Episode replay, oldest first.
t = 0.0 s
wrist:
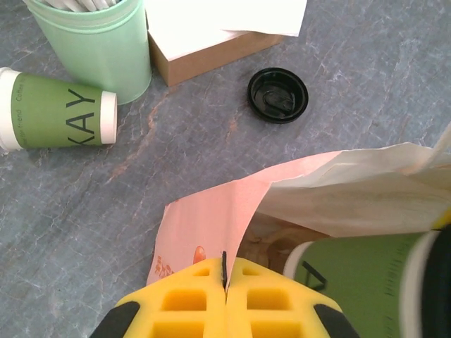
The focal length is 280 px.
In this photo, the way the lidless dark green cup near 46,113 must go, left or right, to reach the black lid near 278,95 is right.
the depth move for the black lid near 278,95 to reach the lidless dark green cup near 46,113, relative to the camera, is closer
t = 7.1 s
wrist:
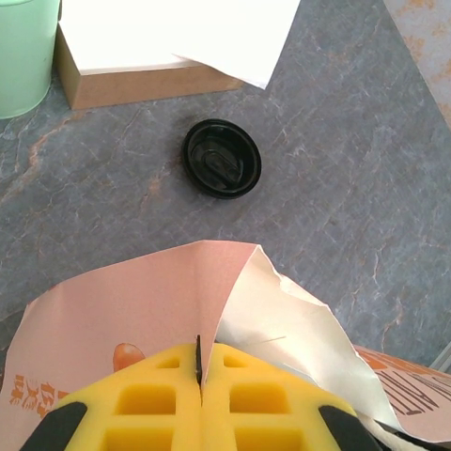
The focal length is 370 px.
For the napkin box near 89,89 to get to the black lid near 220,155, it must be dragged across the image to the right.
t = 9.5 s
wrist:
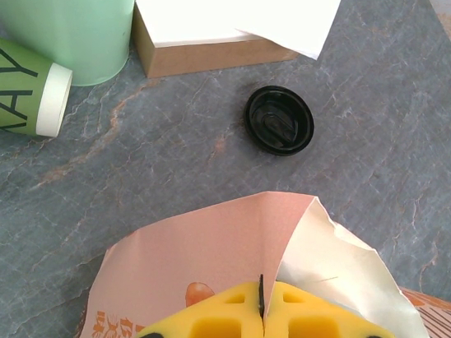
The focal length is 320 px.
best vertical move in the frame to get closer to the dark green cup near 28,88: up
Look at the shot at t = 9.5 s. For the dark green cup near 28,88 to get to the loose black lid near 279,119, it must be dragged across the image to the right.
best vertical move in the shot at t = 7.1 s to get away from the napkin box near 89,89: down
